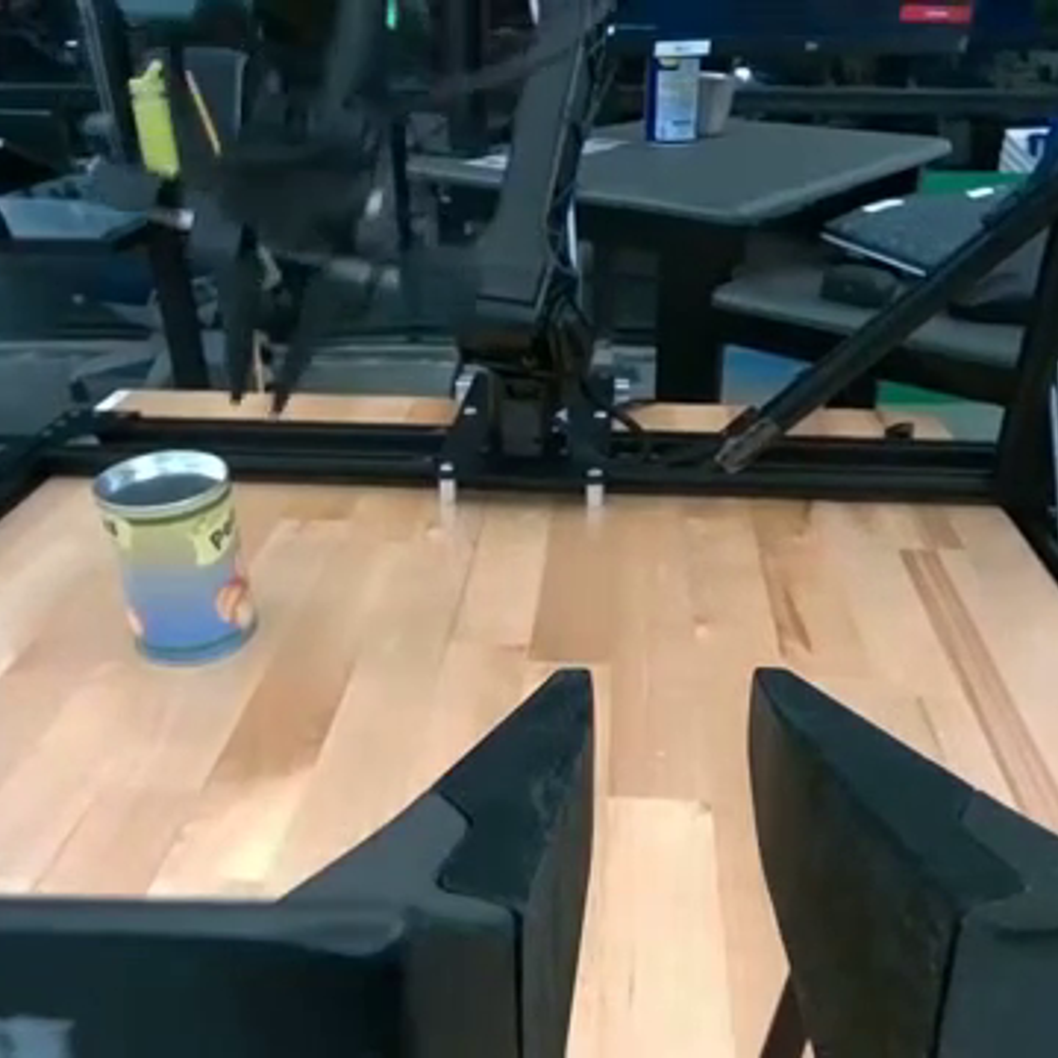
longest extent of the can near (163, 495):
0.117 m
